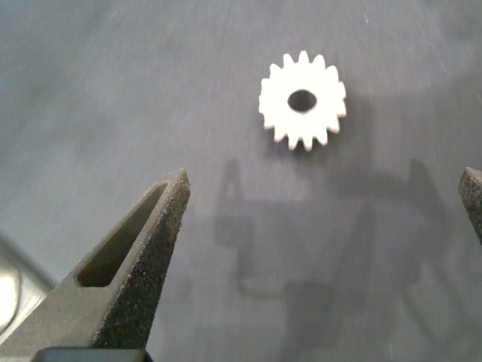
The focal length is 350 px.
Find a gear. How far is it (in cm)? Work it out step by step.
Position in the image: (302, 110)
Opposite edges: (302, 51), (302, 142)
Apparent span = 142 − 51 = 91 px
True span ≈ 4.4 cm
Distance = focal length × true span / apparent span = 350 × 4.4 / 91 = 16.9 cm
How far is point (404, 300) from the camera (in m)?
0.21
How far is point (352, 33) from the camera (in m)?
0.18
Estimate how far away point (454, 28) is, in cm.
17.8
